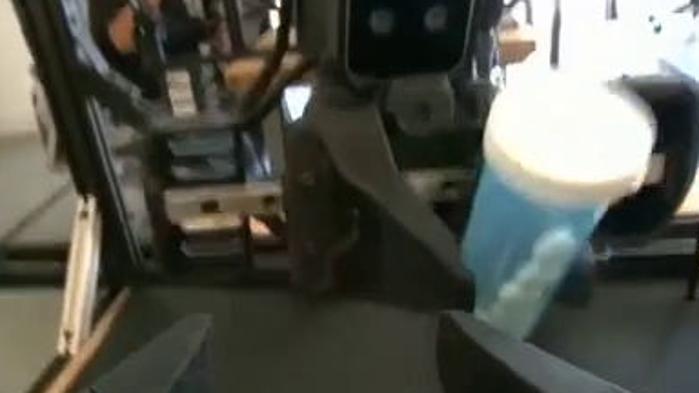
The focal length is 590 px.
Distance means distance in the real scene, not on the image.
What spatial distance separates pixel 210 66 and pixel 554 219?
1845 millimetres

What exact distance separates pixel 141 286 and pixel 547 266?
56.1cm

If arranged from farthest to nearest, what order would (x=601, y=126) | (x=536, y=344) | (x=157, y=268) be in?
1. (x=157, y=268)
2. (x=536, y=344)
3. (x=601, y=126)

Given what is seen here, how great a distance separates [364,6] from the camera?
0.682 feet

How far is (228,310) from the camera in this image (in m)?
0.56

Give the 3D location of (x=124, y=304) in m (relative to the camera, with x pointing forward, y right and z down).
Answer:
(0.582, -0.231, 0.111)

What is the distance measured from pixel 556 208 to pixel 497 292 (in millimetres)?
28

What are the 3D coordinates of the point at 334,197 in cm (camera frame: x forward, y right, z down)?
(18.8, -0.5, 0.1)

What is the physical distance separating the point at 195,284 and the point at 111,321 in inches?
3.73

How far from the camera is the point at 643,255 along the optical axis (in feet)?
1.79

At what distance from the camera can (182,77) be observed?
1877 mm

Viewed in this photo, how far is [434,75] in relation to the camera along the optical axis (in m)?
0.22

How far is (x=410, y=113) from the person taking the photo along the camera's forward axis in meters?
0.22

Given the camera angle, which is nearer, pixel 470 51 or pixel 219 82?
pixel 470 51

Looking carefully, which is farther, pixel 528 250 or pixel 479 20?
pixel 479 20

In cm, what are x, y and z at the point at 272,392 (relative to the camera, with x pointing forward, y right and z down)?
(45.6, -6.2, 15.6)

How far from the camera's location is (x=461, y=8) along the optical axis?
212mm

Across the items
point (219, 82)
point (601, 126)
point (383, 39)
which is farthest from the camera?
point (219, 82)

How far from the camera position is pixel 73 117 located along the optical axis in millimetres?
511

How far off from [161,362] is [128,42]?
2113mm

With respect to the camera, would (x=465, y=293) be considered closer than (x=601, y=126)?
No

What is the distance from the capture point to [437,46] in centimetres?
21.7

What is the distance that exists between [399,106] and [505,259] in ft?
0.35
